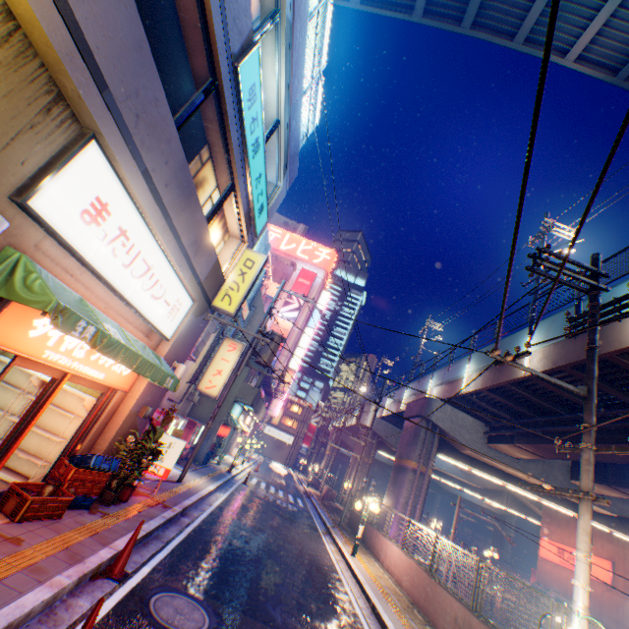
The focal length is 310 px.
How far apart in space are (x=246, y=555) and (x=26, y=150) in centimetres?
1021

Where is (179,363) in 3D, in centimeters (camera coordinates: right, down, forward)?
(-420, 151, 977)

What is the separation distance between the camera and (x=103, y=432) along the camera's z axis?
780cm

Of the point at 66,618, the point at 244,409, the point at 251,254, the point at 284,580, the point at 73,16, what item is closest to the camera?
the point at 73,16

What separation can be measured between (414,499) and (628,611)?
1670 cm

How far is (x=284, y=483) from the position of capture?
101 ft

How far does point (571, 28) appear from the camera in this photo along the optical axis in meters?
15.0

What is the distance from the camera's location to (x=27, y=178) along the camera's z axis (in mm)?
3869

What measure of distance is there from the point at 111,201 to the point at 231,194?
4.19 m

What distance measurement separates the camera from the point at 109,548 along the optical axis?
225 inches

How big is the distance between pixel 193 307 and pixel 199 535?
21.0 ft

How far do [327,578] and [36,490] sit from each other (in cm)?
862

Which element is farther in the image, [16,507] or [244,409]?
[244,409]

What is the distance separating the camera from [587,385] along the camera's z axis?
6699 mm

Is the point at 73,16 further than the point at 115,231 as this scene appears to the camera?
No

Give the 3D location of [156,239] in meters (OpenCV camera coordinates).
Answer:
(-3.24, -1.54, 6.46)

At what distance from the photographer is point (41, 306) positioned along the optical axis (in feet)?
12.2

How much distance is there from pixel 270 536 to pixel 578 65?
26029 millimetres

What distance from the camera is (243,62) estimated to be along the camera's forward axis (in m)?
6.47

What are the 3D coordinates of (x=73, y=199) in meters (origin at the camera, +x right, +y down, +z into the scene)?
(-3.35, -1.60, 4.37)

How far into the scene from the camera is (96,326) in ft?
15.1

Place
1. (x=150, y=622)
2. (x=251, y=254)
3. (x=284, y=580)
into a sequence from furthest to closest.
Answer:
(x=251, y=254) → (x=284, y=580) → (x=150, y=622)

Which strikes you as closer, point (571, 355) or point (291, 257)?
point (571, 355)
